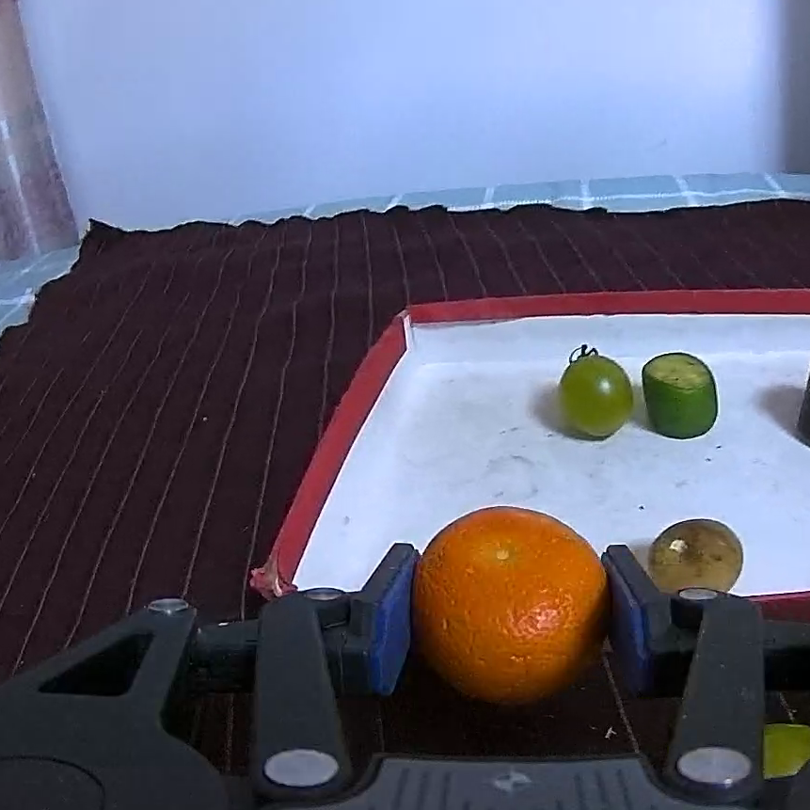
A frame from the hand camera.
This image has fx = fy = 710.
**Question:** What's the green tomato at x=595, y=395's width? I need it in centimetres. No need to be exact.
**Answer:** 3 cm

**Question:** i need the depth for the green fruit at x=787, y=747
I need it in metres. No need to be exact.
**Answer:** 0.14 m

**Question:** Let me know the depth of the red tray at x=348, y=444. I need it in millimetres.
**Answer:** 281 mm

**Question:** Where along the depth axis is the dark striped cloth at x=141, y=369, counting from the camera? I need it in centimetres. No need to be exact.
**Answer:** 40 cm

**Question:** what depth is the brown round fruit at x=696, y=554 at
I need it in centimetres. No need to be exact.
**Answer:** 21 cm

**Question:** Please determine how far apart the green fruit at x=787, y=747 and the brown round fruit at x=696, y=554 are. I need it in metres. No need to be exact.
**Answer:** 0.08 m

